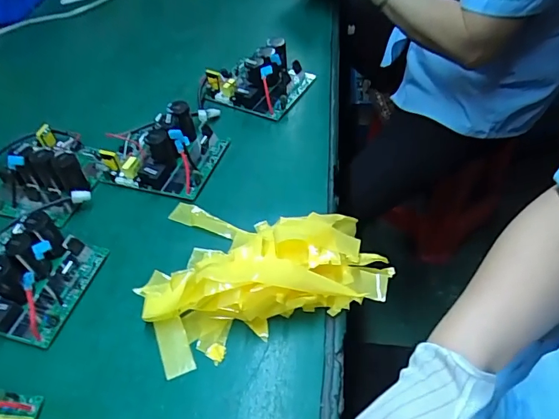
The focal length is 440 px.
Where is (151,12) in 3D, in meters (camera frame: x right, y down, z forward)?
(-0.280, -0.431, 0.980)

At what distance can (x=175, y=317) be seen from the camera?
43.3cm

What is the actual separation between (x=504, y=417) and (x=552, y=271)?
11.0 cm

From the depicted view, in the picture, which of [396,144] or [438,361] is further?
[396,144]

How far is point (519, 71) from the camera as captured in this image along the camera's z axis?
0.815m

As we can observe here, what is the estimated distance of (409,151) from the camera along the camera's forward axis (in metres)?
0.981

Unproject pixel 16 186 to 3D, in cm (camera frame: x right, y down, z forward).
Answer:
(-33.8, -2.9, 56.9)

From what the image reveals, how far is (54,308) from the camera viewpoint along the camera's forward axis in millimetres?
447

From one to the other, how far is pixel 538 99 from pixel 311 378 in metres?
0.742

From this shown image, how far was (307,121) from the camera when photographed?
0.638 m

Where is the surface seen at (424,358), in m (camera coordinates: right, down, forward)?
(0.099, 0.102, 0.299)

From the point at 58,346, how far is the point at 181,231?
0.173 m

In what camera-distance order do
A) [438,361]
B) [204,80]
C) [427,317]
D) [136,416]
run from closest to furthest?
1. [438,361]
2. [136,416]
3. [204,80]
4. [427,317]

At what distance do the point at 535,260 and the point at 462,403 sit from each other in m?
0.126

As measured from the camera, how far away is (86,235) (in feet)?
1.705

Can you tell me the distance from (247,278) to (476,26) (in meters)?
0.543

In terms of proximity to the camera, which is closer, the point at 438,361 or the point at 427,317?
the point at 438,361

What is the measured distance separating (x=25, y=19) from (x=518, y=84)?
0.994 meters

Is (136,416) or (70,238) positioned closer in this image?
(136,416)

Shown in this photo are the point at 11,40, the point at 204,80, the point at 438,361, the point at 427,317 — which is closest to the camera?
the point at 438,361

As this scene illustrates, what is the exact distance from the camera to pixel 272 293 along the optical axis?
0.405 meters

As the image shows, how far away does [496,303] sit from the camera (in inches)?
12.55

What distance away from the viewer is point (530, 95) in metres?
0.836
